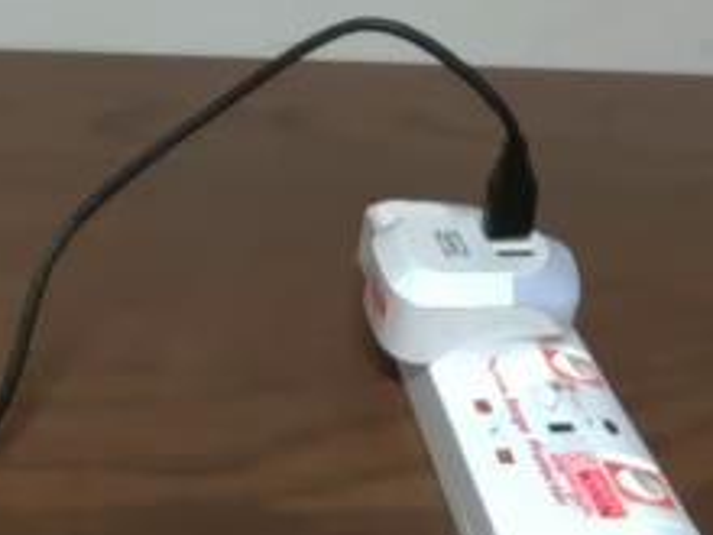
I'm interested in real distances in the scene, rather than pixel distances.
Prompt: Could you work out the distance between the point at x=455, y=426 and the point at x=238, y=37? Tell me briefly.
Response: Estimated: 354 mm.

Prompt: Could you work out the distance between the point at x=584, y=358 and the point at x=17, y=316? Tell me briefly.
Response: Estimated: 207 mm.

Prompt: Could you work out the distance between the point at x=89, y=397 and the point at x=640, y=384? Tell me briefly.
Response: Estimated: 203 mm.

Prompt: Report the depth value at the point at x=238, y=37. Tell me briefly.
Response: Maybe 618 mm.

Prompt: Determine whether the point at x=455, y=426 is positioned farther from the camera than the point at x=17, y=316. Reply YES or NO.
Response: NO

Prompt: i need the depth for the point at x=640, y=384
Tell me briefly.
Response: Close to 407 mm.

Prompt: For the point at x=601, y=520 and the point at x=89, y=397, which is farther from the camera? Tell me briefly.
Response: That would be the point at x=89, y=397.

